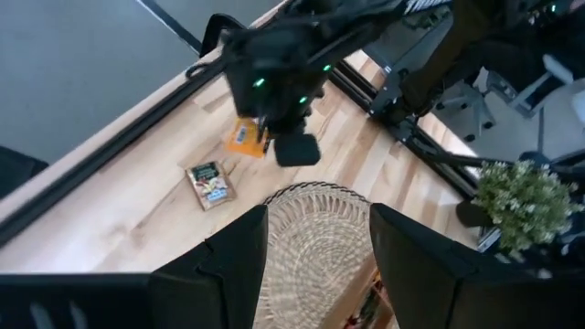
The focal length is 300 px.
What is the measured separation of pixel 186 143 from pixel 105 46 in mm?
1300

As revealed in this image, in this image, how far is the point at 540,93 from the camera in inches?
86.24

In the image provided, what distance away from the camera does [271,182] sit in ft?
1.817

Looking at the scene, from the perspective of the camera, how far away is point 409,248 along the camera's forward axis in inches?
2.99

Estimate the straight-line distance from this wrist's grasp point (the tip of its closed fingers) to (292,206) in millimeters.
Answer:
440

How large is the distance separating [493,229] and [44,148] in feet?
5.095

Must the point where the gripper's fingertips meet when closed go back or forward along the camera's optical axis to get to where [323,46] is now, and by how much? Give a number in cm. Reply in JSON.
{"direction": "forward", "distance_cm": 18.7}

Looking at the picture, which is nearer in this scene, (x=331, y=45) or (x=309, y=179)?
(x=331, y=45)

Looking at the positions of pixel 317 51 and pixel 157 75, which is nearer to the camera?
pixel 317 51

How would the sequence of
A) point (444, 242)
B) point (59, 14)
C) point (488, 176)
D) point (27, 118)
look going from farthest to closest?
point (59, 14), point (27, 118), point (488, 176), point (444, 242)

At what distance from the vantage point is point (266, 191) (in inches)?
21.30

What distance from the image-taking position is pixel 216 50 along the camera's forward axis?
0.613 metres

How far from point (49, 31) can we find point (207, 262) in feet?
5.911

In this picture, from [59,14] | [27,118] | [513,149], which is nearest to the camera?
[27,118]

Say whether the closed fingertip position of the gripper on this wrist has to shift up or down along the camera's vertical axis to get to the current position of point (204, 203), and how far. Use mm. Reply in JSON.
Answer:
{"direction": "down", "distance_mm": 39}

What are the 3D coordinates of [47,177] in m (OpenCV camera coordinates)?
(-0.331, 0.014, 0.391)

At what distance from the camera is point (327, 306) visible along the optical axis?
0.500 metres

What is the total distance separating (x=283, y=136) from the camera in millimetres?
405

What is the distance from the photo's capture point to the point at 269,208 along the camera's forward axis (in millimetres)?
525

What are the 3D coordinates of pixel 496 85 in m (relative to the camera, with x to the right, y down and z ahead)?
(1.725, -0.700, 2.496)

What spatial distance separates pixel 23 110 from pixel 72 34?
0.456 metres

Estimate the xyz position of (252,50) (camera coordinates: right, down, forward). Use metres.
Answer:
(-0.041, -0.115, 0.291)

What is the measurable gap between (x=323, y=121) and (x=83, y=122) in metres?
1.123

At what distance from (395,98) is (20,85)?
57.47 inches

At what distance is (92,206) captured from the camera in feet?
1.348

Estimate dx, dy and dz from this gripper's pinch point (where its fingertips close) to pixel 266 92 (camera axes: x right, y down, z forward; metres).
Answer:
(-0.041, -0.102, 0.220)
